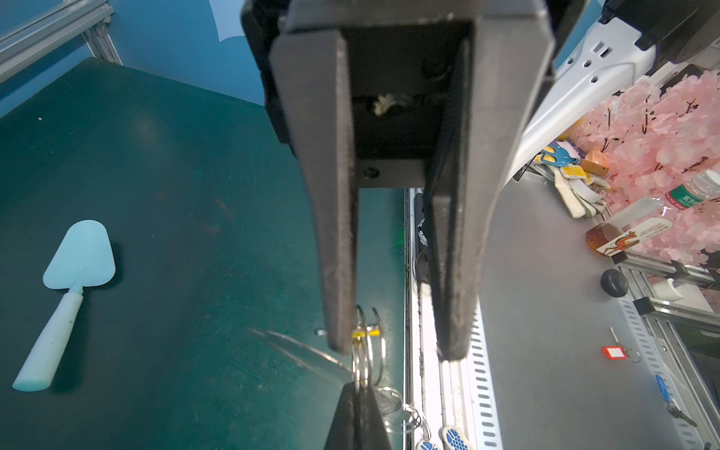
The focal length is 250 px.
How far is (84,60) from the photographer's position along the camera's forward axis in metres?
0.522

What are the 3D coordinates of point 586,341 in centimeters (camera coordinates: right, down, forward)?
(43.6, 15.5, 46.9)

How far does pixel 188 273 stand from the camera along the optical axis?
0.365m

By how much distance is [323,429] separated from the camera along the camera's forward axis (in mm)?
314

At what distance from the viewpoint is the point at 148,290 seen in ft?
1.122

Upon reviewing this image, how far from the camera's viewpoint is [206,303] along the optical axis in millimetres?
352

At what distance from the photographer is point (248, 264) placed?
1.288 feet

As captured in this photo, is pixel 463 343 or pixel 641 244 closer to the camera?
pixel 463 343

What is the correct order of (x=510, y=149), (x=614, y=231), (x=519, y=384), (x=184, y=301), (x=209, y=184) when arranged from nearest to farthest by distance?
1. (x=510, y=149)
2. (x=184, y=301)
3. (x=519, y=384)
4. (x=209, y=184)
5. (x=614, y=231)

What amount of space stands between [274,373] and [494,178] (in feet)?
1.117

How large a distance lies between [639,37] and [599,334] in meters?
0.461

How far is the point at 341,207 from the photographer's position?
0.075 meters

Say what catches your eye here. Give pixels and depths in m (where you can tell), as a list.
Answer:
- rings (368, 351)
- light blue toy shovel (78, 264): 0.327 m

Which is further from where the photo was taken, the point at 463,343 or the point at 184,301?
the point at 184,301

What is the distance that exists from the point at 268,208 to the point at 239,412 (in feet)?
0.956

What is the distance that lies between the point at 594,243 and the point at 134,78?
3.544 feet

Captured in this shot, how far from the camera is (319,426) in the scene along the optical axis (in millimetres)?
314

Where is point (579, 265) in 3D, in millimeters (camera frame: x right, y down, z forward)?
(508, 28, 565)
